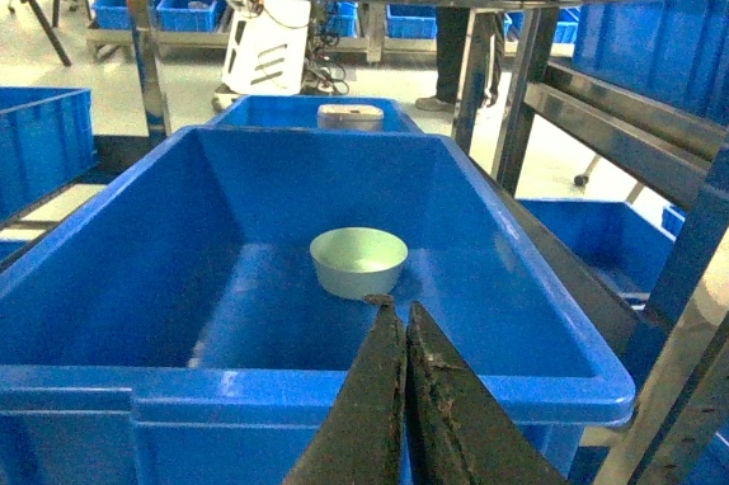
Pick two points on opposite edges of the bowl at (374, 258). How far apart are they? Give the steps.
True size ~ 11.7 cm
Endpoints: (315, 271), (408, 251)
Apparent size = sqrt((408 - 315)**2 + (271 - 251)**2) = 95 px
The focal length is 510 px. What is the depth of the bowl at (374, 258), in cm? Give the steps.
Distance from the camera = focal length * true size / apparent size = 510 * 11.7 / 95 = 62.8 cm
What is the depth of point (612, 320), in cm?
53.9
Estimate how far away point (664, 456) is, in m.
0.561
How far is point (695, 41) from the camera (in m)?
0.732
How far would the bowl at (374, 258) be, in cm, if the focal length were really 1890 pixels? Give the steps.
Distance from the camera = focal length * true size / apparent size = 1890 * 11.7 / 95 = 232.8 cm
